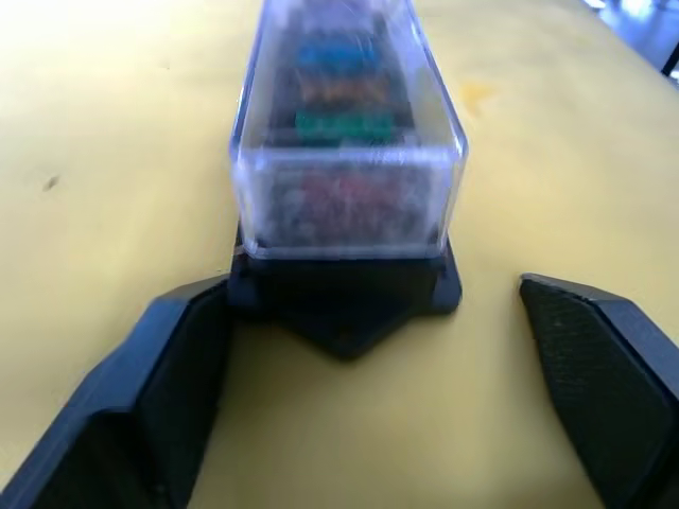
Checking: how far is the spot at (381, 103) from my camera right now (meters)?
0.096 m

Which is nearer to the camera, would you say: the spot at (466, 327) or the spot at (332, 34)?
The spot at (466, 327)

Give the depth of the spot at (448, 167) relative to the camera. In meters, please.
0.081 m

What's the camera's distance to the spot at (266, 173) (meters)?
0.074 m

